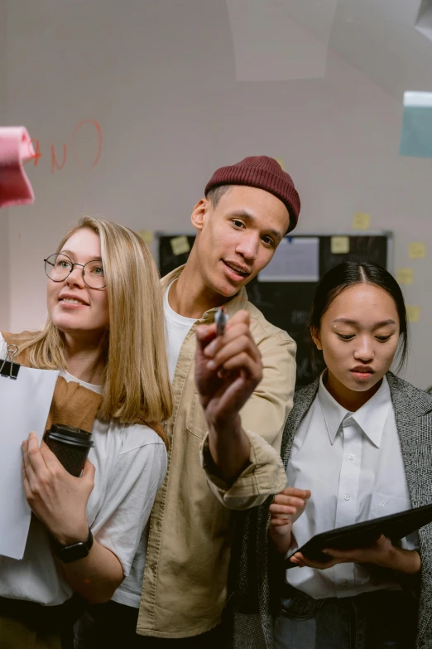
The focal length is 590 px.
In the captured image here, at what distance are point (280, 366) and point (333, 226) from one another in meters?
1.10

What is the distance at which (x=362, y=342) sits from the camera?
122 cm

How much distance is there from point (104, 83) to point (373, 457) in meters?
1.33

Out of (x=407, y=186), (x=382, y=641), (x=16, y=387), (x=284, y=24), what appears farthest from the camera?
(x=407, y=186)

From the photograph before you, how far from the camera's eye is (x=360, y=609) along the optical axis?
1.23 meters

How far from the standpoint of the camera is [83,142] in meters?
1.86

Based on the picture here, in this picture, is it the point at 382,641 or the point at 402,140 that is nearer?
the point at 382,641

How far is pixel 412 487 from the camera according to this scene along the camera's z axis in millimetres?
1195

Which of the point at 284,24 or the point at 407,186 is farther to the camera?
the point at 407,186

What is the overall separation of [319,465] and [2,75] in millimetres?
1350

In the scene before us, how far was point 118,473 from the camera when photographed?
1043 mm

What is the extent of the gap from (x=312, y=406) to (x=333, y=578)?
1.20 feet

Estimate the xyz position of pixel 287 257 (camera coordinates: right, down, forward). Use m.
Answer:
(0.27, -0.25, 2.24)

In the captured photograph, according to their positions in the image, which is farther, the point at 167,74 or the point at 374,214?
the point at 374,214

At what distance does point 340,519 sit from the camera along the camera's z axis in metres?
1.24

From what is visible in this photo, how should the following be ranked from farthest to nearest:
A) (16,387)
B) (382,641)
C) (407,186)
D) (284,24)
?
(407,186) > (284,24) > (382,641) > (16,387)

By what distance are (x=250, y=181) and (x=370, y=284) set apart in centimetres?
34

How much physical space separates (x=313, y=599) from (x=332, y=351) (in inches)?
21.0

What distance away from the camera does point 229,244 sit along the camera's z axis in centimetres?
125

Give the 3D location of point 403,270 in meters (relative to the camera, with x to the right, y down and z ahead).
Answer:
(0.70, -0.20, 2.22)

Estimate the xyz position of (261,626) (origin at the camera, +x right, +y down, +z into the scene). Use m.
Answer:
(0.10, 0.65, 1.27)

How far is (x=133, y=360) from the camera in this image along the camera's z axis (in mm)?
1086

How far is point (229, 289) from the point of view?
1.26m
